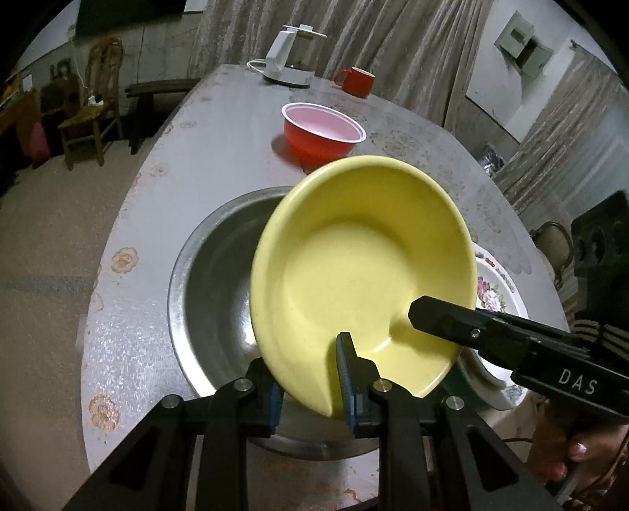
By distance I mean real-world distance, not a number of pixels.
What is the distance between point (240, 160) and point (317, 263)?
20.3 cm

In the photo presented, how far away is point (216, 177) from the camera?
22.6 centimetres

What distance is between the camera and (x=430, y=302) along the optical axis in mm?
112

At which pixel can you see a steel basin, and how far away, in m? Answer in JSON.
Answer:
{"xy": [212, 283], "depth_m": 0.134}

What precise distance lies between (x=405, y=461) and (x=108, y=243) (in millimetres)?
238

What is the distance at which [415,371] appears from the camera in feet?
0.370

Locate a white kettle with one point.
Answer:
(287, 59)

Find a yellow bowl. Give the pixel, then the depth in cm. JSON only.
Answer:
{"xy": [366, 267], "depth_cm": 12.8}

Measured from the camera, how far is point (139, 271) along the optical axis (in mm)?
152

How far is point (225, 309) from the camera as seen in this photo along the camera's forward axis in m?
0.145

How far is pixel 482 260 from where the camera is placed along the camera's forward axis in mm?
241

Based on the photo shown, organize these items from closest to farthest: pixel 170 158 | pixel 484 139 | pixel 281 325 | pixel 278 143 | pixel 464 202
pixel 281 325 < pixel 170 158 < pixel 278 143 < pixel 464 202 < pixel 484 139

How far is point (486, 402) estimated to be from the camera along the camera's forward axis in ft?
0.465

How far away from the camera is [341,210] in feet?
0.373

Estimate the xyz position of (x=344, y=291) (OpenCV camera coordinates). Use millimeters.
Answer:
(17, 9, 124)

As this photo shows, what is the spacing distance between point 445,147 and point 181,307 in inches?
31.63

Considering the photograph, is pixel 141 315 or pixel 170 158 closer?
pixel 141 315

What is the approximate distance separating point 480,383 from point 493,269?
0.539ft

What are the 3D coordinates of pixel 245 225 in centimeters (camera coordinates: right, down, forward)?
(-4.4, -3.2, 15.2)

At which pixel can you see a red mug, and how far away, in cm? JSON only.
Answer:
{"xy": [356, 81], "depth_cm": 53.4}

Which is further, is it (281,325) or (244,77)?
(244,77)
